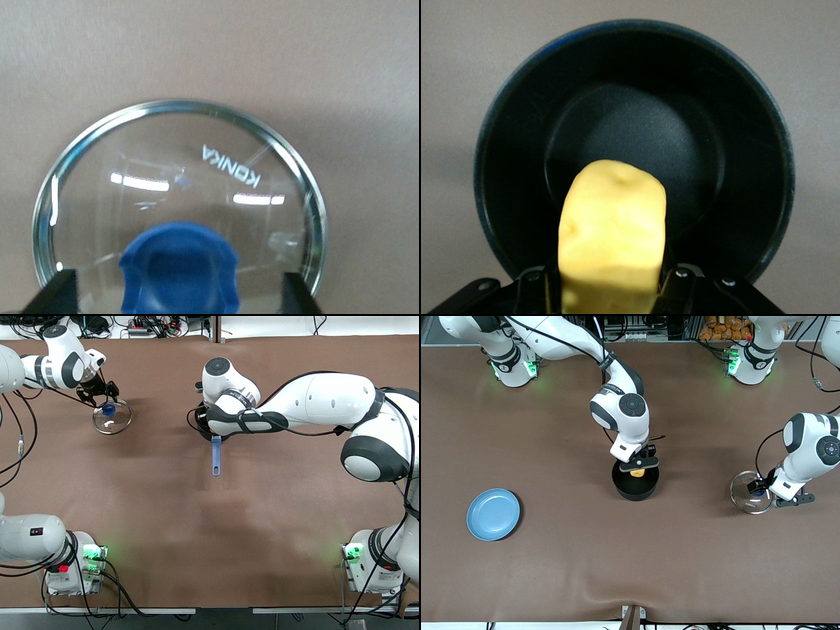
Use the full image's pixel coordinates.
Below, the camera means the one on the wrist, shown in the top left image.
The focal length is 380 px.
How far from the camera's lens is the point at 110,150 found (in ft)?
0.71

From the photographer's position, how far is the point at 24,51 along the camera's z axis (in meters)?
0.21

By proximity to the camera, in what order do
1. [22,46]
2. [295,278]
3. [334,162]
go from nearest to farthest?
[295,278] → [22,46] → [334,162]

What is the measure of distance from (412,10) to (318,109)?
7.6cm

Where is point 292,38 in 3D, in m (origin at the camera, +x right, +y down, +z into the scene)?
(0.046, -0.067, 0.213)

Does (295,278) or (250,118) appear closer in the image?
(295,278)

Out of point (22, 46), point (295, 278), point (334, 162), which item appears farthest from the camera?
point (334, 162)

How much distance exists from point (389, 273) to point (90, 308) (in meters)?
0.19

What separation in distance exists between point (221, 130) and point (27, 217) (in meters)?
0.13

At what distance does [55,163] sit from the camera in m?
0.22

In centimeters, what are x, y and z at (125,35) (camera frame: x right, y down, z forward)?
(-4.7, -6.7, 20.8)

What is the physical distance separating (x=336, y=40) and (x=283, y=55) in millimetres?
31

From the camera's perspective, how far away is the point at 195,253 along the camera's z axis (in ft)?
0.57

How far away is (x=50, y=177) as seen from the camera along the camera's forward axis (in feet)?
0.71

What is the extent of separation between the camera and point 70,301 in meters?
0.15

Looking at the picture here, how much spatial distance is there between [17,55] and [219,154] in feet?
0.41

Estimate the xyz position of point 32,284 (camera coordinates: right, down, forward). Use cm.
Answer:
(-10.9, 7.8, 23.0)

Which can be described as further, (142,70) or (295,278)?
(142,70)

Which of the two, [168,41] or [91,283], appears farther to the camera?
[91,283]

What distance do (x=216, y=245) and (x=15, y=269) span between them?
5.34 inches

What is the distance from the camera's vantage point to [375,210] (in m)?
0.23

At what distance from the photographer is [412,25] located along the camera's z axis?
21.6 centimetres

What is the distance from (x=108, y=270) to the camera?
9.09 inches
